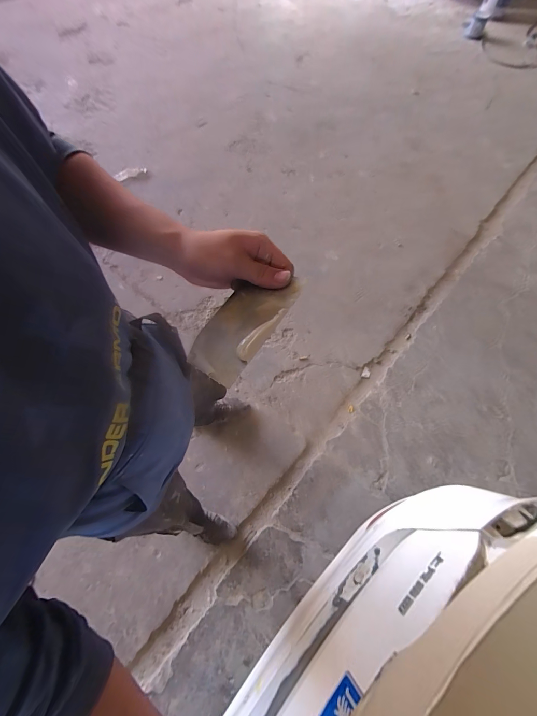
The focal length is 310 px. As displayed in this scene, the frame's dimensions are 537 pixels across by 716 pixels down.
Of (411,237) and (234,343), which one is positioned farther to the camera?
(411,237)

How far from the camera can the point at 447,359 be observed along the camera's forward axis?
1691 mm

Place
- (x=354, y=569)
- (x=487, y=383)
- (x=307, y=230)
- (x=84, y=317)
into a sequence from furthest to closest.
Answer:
(x=307, y=230) → (x=487, y=383) → (x=354, y=569) → (x=84, y=317)

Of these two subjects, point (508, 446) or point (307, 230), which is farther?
point (307, 230)

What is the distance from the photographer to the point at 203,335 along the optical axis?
1.102 ft

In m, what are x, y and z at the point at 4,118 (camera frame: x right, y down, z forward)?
(-0.199, -0.181, 0.235)

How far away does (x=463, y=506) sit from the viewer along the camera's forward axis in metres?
0.831

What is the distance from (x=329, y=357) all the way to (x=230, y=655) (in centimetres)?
131.9

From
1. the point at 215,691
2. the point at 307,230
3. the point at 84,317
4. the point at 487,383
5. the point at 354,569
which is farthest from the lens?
the point at 307,230

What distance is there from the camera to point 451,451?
1.487 metres

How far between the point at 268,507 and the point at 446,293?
160.5cm

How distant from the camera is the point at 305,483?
1.416 metres

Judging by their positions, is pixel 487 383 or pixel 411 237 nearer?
pixel 487 383

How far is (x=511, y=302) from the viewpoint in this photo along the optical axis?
6.206ft

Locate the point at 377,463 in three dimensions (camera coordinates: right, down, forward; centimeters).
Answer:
(51.0, 49.3, 144.9)

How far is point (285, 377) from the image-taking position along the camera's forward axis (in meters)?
1.624

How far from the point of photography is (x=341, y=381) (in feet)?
5.342

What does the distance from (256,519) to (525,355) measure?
1.691 metres

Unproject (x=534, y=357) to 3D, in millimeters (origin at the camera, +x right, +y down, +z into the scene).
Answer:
(1470, -1, 1717)

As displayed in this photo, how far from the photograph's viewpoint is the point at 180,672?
1155mm

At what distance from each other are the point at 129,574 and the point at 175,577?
0.190 m

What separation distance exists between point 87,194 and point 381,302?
1.739 m

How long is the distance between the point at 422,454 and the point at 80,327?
157.4cm
